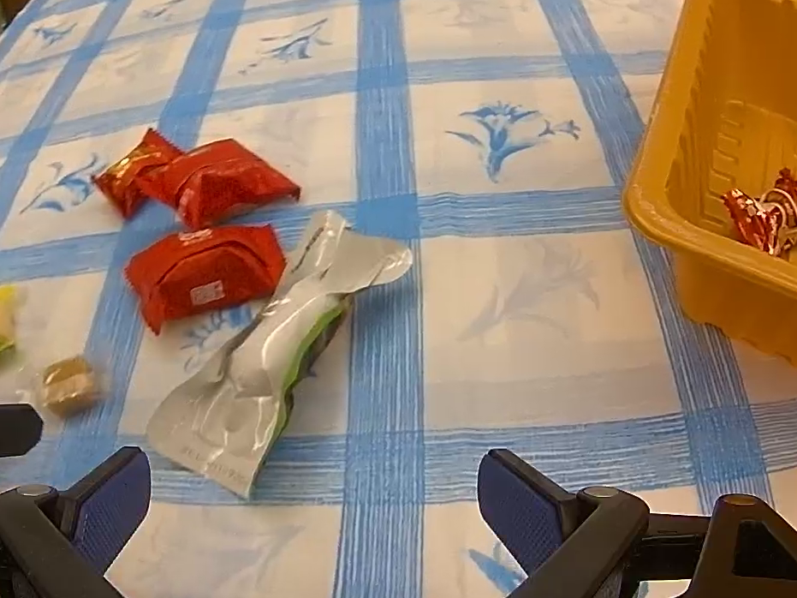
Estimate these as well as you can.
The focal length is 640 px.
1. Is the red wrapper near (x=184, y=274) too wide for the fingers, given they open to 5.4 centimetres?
no
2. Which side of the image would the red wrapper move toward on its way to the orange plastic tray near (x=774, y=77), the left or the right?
right
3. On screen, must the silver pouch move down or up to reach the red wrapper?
up
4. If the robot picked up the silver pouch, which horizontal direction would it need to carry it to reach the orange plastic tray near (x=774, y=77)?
right
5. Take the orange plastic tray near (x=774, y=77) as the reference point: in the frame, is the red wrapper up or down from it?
down
